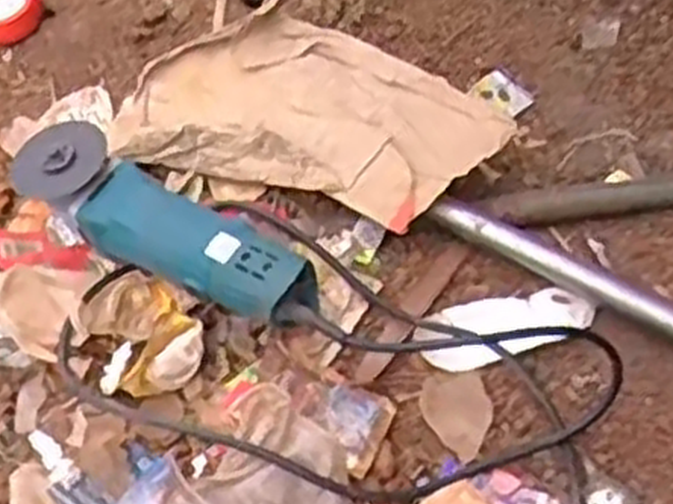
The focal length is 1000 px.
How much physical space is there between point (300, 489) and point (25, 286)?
264 mm

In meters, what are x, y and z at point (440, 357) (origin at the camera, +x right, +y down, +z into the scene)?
(0.073, 0.074, 0.709)

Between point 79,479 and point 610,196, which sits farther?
point 610,196

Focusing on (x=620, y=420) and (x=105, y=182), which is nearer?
(x=620, y=420)

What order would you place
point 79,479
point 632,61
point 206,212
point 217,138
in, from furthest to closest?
point 632,61 → point 217,138 → point 206,212 → point 79,479

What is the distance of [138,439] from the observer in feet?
2.285

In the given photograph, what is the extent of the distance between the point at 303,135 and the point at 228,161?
65 mm

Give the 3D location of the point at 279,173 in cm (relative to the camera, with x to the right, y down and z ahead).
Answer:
(-4.5, -6.3, 79.2)

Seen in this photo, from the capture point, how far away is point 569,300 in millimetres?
733

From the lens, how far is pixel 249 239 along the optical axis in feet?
2.323

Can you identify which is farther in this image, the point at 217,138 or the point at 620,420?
the point at 217,138

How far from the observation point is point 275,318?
69.4cm

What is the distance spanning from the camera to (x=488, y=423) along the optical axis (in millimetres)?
695

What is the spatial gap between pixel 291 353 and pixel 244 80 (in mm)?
271

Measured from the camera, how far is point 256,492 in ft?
2.144

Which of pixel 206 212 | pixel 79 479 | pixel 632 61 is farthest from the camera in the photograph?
pixel 632 61

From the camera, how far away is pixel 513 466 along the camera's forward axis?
0.662 metres

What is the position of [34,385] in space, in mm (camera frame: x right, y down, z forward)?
(-217, 95, 724)

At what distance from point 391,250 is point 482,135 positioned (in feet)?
0.381

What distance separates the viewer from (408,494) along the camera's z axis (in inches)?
25.98

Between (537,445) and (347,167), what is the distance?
0.815ft

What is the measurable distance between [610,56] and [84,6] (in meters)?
0.506

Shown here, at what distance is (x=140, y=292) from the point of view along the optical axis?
30.36 inches
